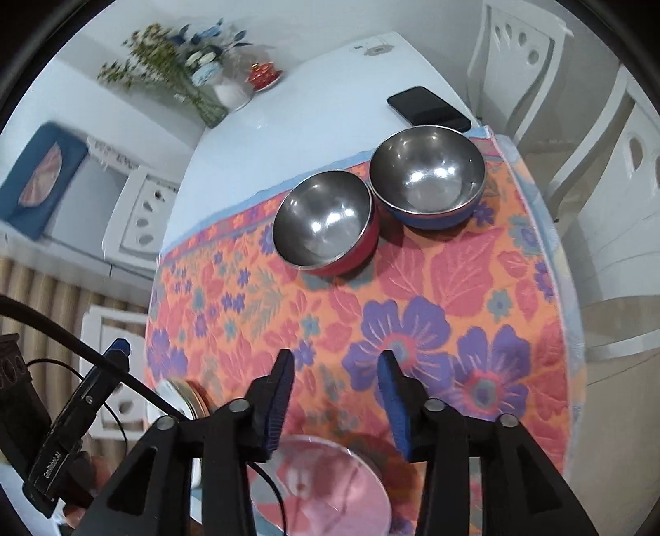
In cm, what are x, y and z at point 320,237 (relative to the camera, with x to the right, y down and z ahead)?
(-1.4, -6.8, 30.4)

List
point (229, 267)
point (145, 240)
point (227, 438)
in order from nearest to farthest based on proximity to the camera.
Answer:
point (227, 438), point (229, 267), point (145, 240)

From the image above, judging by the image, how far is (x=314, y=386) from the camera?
27.3cm

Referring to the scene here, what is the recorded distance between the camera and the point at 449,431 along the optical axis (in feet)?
0.20

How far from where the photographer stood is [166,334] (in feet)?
1.46

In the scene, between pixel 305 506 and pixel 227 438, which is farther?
pixel 305 506

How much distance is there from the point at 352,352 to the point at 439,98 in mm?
408

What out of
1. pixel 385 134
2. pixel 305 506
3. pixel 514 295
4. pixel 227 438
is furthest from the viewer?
pixel 385 134

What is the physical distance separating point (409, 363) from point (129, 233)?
0.82 metres

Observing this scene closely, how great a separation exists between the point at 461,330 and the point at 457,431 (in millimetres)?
177

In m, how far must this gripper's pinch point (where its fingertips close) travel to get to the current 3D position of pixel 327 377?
0.15

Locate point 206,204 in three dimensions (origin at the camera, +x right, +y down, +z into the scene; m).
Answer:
(-0.290, -0.206, 0.513)

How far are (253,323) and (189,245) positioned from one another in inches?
11.55

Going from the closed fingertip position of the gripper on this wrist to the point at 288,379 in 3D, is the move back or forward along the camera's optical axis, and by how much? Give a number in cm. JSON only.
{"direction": "back", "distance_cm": 2.1}

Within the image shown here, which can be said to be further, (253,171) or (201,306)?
(253,171)

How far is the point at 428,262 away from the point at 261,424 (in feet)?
0.75

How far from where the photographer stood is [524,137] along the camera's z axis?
13.89 inches

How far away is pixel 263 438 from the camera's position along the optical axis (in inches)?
2.67

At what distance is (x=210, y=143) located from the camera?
65.7cm

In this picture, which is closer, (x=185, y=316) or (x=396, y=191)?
(x=396, y=191)

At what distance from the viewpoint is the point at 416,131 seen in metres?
0.23

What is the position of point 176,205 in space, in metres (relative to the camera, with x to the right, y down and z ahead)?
(-0.461, -0.261, 0.620)

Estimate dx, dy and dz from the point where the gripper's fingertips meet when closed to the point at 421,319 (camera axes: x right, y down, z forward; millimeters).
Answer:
(87, -11, 110)

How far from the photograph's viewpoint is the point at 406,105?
1.052 feet

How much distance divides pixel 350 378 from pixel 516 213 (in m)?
0.26

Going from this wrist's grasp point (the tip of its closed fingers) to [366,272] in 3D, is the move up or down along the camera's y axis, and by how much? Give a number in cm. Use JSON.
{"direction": "up", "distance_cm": 6.0}

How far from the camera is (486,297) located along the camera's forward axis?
213 mm
